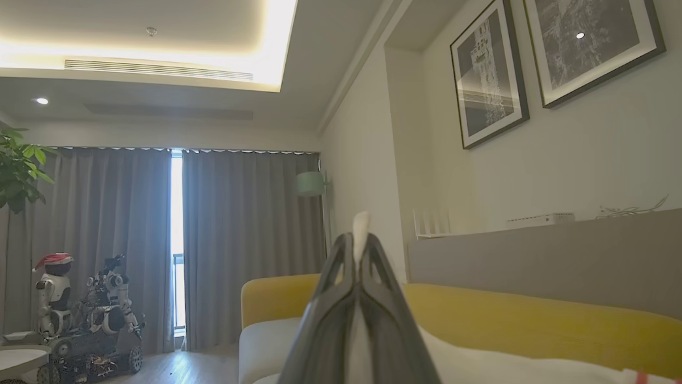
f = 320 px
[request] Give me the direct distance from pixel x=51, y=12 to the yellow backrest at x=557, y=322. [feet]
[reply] 10.8 feet
